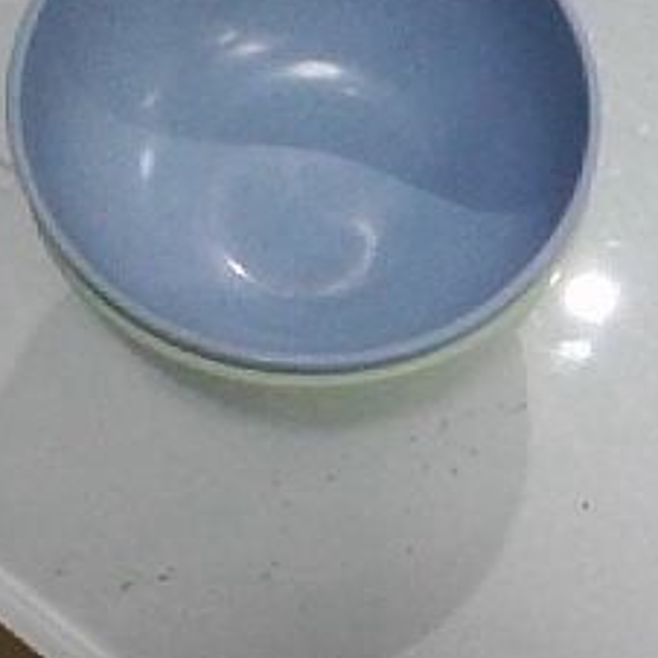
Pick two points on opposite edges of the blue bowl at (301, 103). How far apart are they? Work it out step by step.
True span ≈ 13.3 cm
Edge pixels: (10, 116), (592, 116)
Apparent span = 592 - 10 = 582 px
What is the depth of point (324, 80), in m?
0.390
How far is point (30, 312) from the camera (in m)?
0.384
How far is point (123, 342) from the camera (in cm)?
38.1
